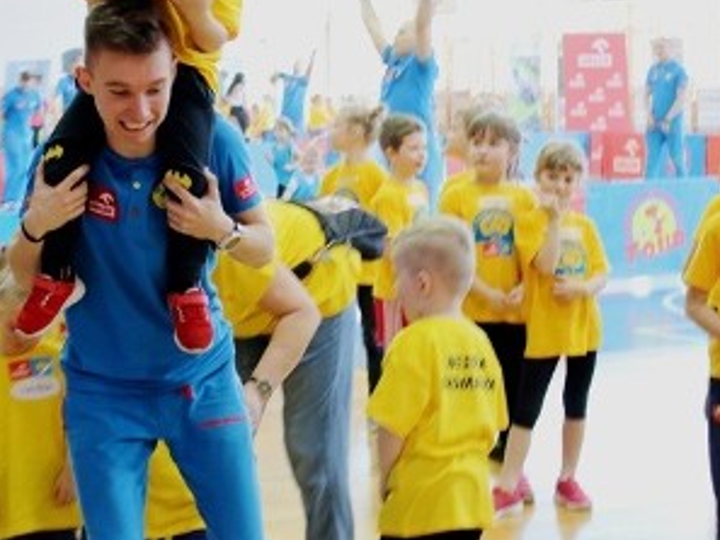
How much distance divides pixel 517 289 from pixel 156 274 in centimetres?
319

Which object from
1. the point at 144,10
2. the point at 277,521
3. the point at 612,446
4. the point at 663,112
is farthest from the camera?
the point at 663,112

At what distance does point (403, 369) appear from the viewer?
422cm

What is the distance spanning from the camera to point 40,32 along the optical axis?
3253 centimetres

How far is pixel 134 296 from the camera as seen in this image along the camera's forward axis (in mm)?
3759

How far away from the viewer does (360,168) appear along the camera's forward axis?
7.92 metres

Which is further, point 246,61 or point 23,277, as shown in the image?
point 246,61

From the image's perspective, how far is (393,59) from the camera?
912 centimetres

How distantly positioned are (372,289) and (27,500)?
3622 millimetres

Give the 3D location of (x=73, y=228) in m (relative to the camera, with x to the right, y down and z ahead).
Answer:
(-0.62, -0.09, 3.69)

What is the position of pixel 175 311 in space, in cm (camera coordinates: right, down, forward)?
(-40, 9, 371)

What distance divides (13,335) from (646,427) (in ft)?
17.4

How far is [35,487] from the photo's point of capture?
4867 mm

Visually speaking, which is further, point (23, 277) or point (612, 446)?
point (612, 446)

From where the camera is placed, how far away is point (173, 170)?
11.9 feet

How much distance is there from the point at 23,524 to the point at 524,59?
2446 centimetres

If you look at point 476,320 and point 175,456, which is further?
point 476,320

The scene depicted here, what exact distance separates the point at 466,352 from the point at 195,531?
987 mm

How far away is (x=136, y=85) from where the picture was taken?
138 inches

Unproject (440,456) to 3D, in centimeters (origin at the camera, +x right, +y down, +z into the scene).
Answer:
(20, 46, 426)

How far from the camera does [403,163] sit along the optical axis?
7451mm

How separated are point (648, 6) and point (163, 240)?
84.1 feet

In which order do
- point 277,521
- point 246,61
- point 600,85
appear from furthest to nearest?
point 246,61, point 600,85, point 277,521
